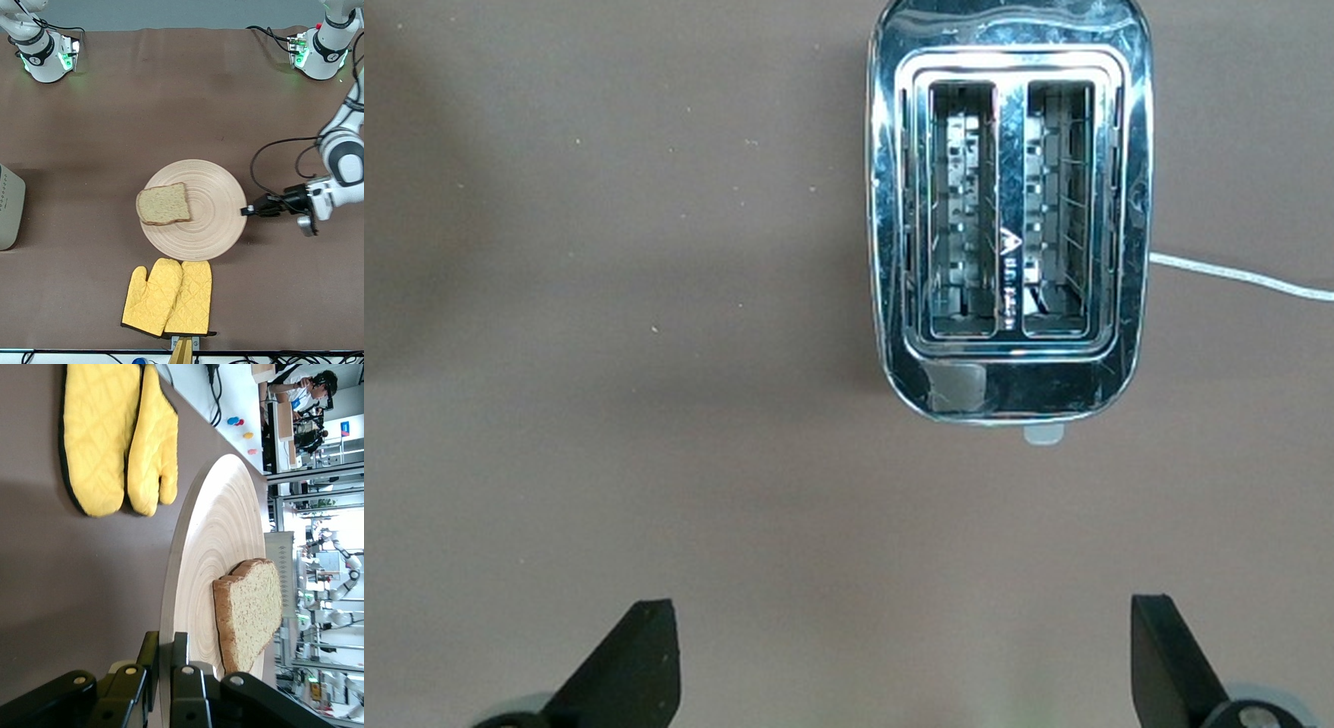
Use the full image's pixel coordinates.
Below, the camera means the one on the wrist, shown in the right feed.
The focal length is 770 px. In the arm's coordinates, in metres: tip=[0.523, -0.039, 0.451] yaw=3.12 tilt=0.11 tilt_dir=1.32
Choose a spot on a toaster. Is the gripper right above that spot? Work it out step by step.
Toaster: pixel (1008, 189)
Where the gripper would land: (943, 322)
Offset right in the picture ≈ 0.036 m
Offset up in the picture ≈ 0.076 m
Picture right, in the arm's axes = (cos(yaw), sin(yaw)) = (cos(3.12), sin(3.12)) = (-1.000, 0.022)
Picture up, in the arm's axes = (-sin(yaw), cos(yaw)) = (-0.022, -1.000)
Move = offset right × picture right + offset up × picture up = 0.036 × (-1.000, 0.022) + 0.076 × (-0.022, -1.000) = (-0.038, -0.075) m
Target = tip + move = (0.523, -0.039) + (-0.038, -0.075) = (0.485, -0.114) m
Distance to move = √((-0.038)² + (-0.075)²) = 0.084 m
Lined up (within 0.02 m)? 0.084 ≥ 0.02, so no
